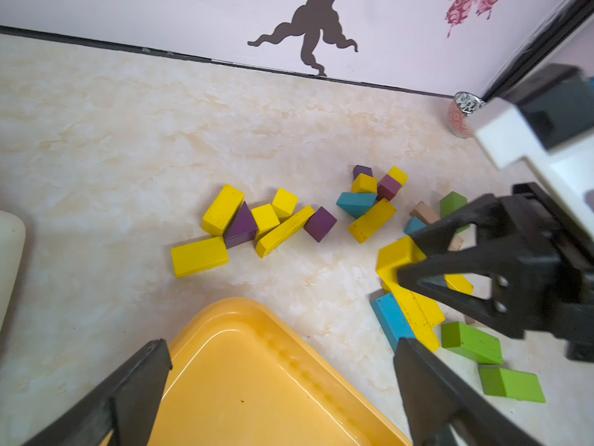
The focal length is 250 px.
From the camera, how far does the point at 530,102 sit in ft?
0.423

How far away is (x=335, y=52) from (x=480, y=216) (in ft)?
1.668

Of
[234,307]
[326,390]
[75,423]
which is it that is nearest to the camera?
[75,423]

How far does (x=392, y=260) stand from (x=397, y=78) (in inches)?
24.77

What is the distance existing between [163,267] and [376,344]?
0.269 meters

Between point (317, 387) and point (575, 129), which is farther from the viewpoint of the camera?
point (317, 387)

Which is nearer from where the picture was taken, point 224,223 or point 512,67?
point 224,223

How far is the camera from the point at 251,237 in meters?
0.320

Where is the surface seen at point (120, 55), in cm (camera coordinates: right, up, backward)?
(-30.1, 26.6, -39.3)

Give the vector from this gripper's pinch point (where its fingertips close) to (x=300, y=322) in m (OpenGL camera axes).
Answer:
(0.009, -0.062, -0.204)

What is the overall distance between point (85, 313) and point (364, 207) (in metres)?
0.355

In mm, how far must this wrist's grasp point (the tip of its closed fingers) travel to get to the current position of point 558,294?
164

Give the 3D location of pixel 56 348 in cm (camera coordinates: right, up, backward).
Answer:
(-22.0, -10.7, -21.7)

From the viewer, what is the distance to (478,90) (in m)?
0.795

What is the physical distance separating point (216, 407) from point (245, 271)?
129 mm

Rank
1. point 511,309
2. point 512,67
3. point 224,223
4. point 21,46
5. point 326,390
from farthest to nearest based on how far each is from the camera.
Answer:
point 512,67 > point 21,46 > point 224,223 > point 326,390 > point 511,309

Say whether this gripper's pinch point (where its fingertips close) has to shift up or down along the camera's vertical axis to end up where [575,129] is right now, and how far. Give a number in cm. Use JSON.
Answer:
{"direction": "up", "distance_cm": 8.9}

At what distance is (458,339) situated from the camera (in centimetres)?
33.3

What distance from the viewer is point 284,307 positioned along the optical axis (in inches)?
11.92

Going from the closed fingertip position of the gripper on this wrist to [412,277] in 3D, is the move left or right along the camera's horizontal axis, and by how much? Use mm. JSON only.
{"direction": "right", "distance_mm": 94}

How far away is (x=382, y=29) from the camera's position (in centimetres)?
55.2

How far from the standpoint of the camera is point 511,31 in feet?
2.161

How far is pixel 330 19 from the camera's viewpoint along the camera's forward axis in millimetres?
503

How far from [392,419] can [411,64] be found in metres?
0.709

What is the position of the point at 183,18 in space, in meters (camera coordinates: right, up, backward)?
(-0.205, 0.343, -0.421)

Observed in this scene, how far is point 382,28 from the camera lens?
1.810 feet

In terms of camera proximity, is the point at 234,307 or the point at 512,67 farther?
the point at 512,67
